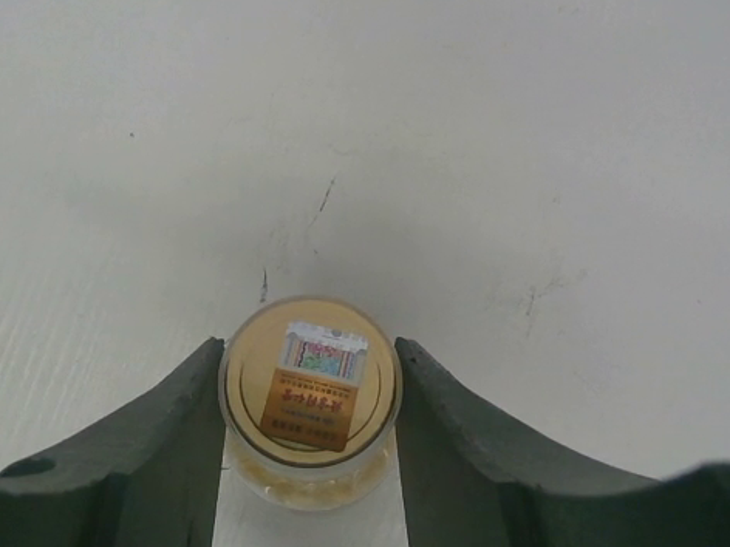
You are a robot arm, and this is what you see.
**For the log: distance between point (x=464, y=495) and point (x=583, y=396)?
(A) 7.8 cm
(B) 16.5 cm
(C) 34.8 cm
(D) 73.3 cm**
B

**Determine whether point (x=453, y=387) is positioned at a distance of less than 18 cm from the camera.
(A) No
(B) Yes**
B

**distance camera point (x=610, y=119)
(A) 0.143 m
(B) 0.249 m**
B

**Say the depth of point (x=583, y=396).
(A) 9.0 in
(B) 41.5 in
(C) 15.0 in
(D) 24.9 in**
A

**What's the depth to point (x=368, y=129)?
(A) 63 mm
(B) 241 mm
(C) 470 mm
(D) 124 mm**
B

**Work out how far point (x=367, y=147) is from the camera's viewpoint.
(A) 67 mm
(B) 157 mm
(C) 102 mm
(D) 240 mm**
D

